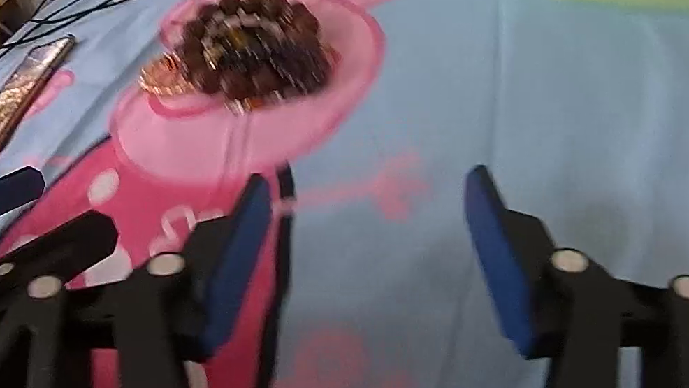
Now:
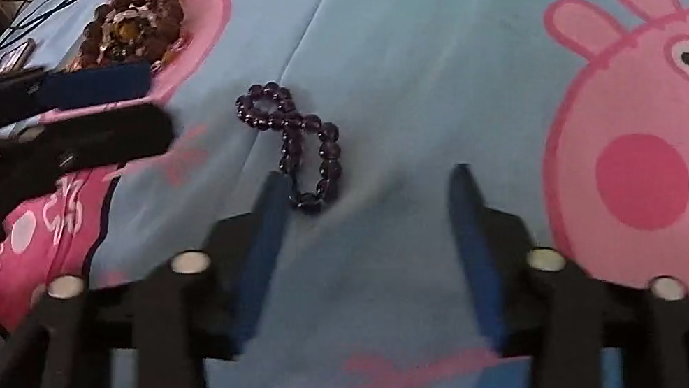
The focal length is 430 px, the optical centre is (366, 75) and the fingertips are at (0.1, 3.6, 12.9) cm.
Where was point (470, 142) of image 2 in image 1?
out of view
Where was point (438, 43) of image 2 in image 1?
[640, 80]
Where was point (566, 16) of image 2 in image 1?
out of view
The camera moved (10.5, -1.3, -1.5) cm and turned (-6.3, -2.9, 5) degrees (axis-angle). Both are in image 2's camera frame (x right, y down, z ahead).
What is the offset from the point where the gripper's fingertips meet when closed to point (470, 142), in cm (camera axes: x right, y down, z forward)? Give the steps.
Match in image 1: out of view, so can't triangulate
Depth ≈ 13.9 cm
Right of the camera = (x − centre x) × depth / focal length = (470 − 366) × 13.9 / 430 = 3.4 cm
Down from the camera = (y − centre y) × depth / focal length = (142 − 75) × 13.9 / 430 = 2.2 cm
Offset = (right, down, depth) − fingertips = (3.4, 2.2, 13.9) − (0.1, 3.6, 12.9) = (3.3, -1.4, 1.0) cm
Is that point where the fingertips would close? maybe
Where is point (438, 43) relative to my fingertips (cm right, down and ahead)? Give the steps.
Match in image 1: (640, 80)
Lens distortion: too large to triangulate
Depth ≈ 17.7 cm
Right of the camera = (x − centre x) × depth / focal length = (438 − 366) × 17.7 / 430 = 3.0 cm
Down from the camera = (y − centre y) × depth / focal length = (43 − 75) × 17.7 / 430 = -1.3 cm
Offset = (right, down, depth) − fingertips = (3.0, -1.3, 17.7) − (0.1, 3.6, 12.9) = (2.9, -4.9, 4.8) cm
Is that point where the fingertips would close? no
